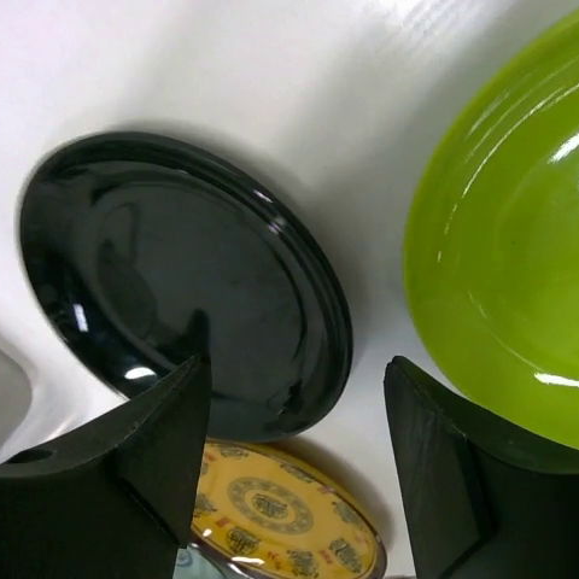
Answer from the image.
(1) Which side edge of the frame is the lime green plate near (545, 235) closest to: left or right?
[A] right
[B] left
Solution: [A] right
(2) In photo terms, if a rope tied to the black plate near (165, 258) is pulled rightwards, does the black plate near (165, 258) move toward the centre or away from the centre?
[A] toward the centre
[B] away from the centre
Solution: [A] toward the centre
